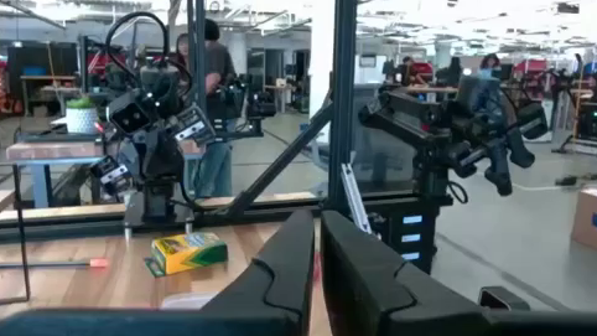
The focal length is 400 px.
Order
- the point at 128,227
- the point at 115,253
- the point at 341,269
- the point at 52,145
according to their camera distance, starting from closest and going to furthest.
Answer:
the point at 341,269 → the point at 115,253 → the point at 128,227 → the point at 52,145

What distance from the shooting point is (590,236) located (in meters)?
2.706

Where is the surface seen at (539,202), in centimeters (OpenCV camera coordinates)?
(209.7, 30.1, 354.4)

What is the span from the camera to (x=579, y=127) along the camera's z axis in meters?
4.169

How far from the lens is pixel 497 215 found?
3.237m

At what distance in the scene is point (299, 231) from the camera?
90mm

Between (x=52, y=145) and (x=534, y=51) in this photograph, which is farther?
(x=534, y=51)

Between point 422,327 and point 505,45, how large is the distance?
16.355 ft

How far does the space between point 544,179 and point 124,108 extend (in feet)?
13.978

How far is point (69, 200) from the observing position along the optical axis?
6.111 ft

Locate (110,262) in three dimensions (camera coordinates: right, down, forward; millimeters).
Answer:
(-285, 142, 599)

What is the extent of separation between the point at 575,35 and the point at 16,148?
198.86 inches

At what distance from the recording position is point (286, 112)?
14.183 feet

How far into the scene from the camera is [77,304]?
48.5 centimetres

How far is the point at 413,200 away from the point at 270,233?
1.100ft

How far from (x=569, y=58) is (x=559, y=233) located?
2424 mm

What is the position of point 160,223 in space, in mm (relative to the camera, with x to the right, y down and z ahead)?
(-250, 100, 718)

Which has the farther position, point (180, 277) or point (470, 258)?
point (470, 258)

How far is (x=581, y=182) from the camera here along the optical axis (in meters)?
3.894

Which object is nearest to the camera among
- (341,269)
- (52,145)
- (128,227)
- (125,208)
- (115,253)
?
(341,269)

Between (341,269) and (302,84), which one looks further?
(302,84)

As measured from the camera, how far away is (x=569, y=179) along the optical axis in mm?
3903

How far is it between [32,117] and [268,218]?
4.245m
